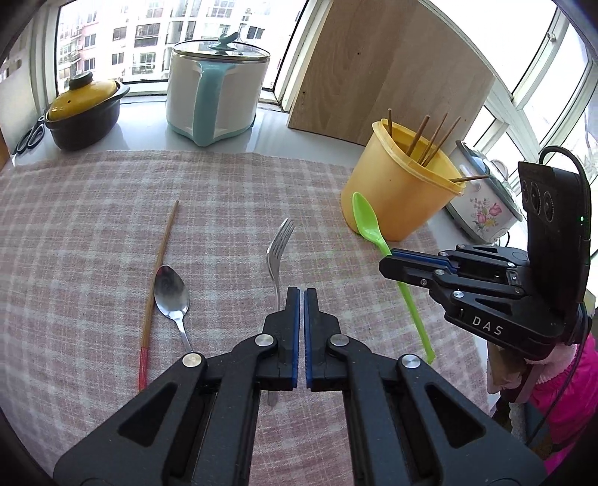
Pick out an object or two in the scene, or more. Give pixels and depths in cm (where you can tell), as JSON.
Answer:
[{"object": "metal spoon", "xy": [171, 292], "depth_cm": 19.3}, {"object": "floral pot", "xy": [482, 213], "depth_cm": 40.2}, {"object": "wooden board", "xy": [388, 71], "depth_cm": 38.0}, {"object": "cup", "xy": [395, 194], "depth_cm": 25.3}, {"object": "metal fork", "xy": [278, 250]}, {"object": "wooden chopstick", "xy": [161, 257], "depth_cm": 21.1}]

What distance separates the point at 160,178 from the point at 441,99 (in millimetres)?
656

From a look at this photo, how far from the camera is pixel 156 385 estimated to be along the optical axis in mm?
51

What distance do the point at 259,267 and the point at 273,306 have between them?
0.151ft

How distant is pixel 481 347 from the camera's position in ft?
0.932

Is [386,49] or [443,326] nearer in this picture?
[443,326]

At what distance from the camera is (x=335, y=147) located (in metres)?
0.470

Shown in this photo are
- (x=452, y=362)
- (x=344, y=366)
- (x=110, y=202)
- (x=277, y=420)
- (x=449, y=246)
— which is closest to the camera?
(x=344, y=366)

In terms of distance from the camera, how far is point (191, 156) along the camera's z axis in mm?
307

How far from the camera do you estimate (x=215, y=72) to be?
0.736ft

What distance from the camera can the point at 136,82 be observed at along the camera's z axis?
353 millimetres

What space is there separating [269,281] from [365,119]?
43.2 cm

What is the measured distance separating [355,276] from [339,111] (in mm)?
360

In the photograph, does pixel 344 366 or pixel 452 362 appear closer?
pixel 344 366

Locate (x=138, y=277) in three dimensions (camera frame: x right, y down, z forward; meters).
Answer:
(-0.165, 0.042, 0.190)

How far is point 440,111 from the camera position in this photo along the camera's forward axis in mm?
472

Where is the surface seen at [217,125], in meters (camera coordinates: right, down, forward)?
(-0.128, -0.171, 0.311)

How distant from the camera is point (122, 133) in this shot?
0.292 metres
